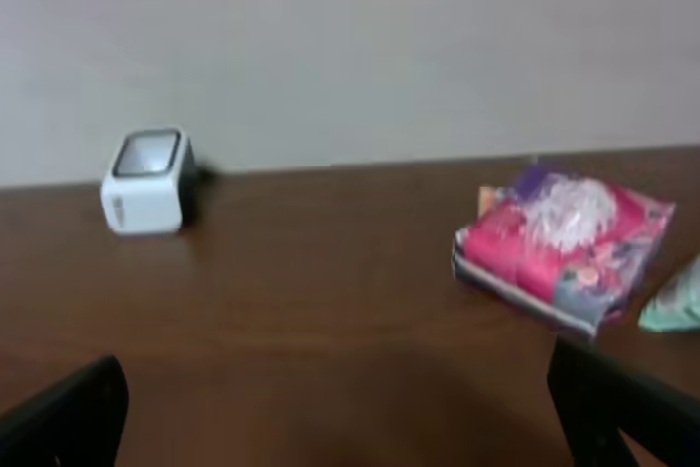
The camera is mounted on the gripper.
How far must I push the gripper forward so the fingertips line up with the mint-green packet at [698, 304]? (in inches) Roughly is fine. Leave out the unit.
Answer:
7
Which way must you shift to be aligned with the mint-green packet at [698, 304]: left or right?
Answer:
right
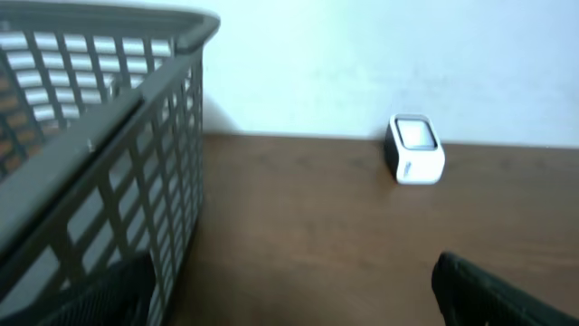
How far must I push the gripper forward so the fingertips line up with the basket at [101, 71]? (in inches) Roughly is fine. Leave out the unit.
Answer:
12
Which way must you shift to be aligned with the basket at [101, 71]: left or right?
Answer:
left
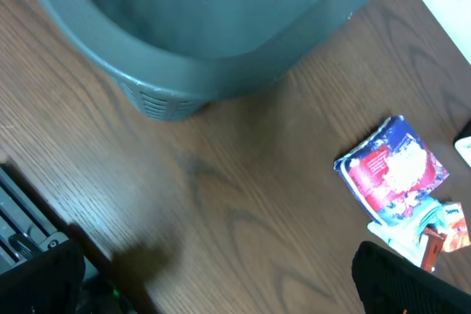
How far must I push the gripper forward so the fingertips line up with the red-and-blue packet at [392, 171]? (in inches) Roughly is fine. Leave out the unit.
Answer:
11
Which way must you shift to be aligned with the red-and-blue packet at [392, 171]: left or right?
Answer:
right
